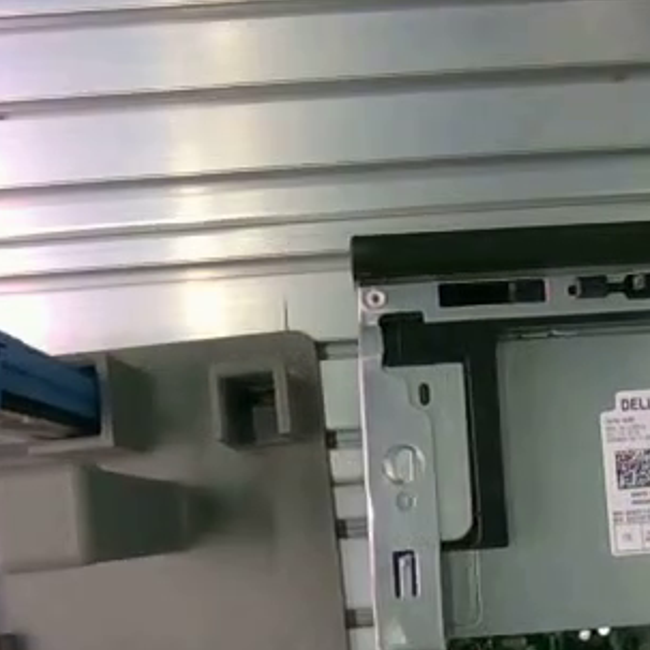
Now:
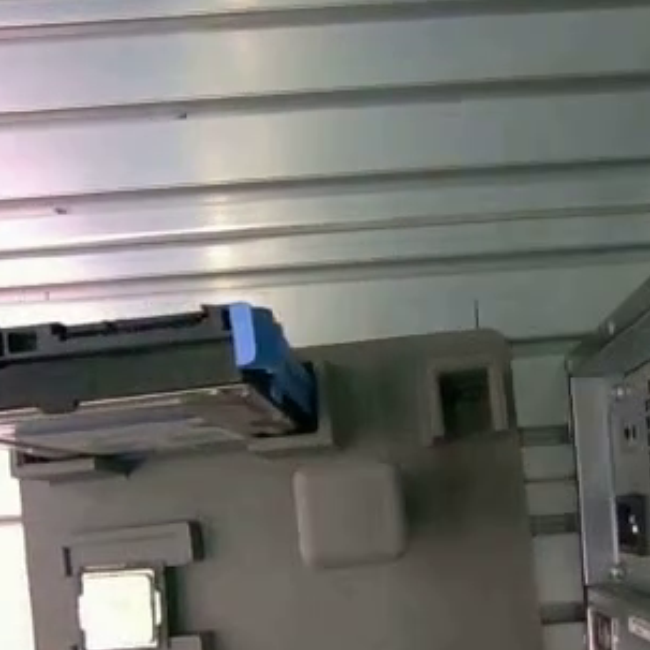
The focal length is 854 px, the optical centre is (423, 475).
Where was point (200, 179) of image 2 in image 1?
[21, 180]
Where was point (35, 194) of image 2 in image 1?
out of view
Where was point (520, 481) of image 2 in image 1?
[326, 484]
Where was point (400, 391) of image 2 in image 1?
[203, 393]
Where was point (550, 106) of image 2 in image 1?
[363, 106]
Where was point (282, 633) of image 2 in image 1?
[84, 636]
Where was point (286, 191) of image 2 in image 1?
[97, 193]
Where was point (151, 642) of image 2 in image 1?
out of view
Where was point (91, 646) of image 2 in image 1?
out of view
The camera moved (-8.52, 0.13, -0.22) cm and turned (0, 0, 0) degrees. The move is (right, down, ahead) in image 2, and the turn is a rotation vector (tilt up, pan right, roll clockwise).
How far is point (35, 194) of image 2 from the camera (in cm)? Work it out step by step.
Same point in image 1: out of view, so can't triangulate
Estimated depth ≈ 38.1 cm
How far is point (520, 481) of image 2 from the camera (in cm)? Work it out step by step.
Same point in image 1: (326, 484)
Lens distortion: small
Corrected for the turn = (326, 484) rotated by (0, 0, 0) degrees = (326, 484)
Parallax in x = 326 - 520 = -194 px
Pixels from centre = 326 - 423 = -97 px
Depth = (focal length × move right - pixels from centre × move ahead) / parallax = (854 × (-8.52) - (-97) × (-0.22)) / (-194) = (-7276.08 - 21.34) / (-194) = -7297.42 / (-194) = 37.6 cm
